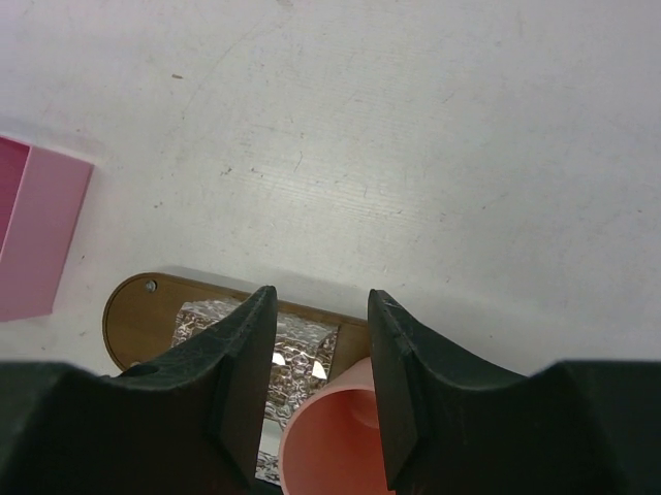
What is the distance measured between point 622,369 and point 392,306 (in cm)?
8.7

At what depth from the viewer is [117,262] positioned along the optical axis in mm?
412

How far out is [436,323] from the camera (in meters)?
0.349

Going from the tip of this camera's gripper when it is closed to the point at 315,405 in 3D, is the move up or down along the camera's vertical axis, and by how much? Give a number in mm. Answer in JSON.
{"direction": "down", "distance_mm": 75}

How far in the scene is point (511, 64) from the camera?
34.5 cm

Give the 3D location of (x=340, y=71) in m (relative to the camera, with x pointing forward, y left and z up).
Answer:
(0.374, -0.011, 0.161)

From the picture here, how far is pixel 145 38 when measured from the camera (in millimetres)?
415

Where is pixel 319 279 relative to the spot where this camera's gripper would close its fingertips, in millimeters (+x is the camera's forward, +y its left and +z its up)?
(221, 5, -12)

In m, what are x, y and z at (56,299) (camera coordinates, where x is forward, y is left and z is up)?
(0.423, 0.286, -0.056)

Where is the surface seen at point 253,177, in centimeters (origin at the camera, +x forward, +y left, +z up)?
(38.7, 7.1, 6.5)

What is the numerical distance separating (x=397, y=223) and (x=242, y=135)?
170mm

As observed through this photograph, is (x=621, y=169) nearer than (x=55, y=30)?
Yes

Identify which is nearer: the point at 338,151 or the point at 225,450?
the point at 225,450

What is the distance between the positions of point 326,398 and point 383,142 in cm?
22.1

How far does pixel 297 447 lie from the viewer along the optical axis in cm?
22.5

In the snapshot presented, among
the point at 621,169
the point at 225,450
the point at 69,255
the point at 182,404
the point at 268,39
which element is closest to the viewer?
the point at 182,404

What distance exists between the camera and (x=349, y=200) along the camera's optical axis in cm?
36.8

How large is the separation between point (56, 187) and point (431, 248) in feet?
1.164

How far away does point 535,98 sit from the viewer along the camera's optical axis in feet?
1.117

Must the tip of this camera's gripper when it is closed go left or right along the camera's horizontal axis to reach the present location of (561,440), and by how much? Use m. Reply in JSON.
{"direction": "right", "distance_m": 0.023}

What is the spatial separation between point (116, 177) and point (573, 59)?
1.441ft

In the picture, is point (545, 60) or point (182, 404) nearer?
point (182, 404)

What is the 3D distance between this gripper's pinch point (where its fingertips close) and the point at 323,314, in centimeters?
19.6

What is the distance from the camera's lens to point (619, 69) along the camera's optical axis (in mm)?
329

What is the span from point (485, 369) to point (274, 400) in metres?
0.216

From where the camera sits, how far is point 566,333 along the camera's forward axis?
32.9cm

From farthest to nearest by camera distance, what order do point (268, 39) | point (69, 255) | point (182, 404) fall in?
point (69, 255) → point (268, 39) → point (182, 404)
